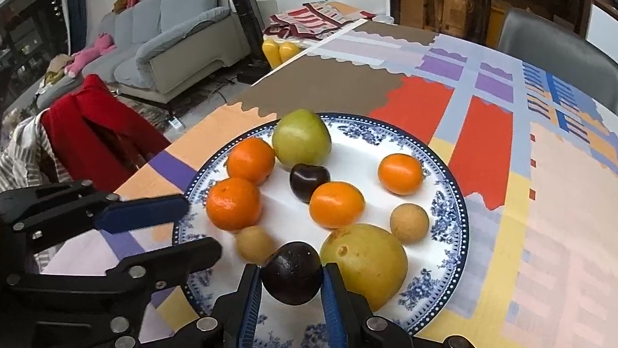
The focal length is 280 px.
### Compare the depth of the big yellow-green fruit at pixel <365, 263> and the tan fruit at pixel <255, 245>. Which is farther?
the tan fruit

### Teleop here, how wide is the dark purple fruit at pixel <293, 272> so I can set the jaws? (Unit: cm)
2.7 centimetres

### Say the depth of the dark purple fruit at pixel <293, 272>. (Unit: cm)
10.7 centimetres

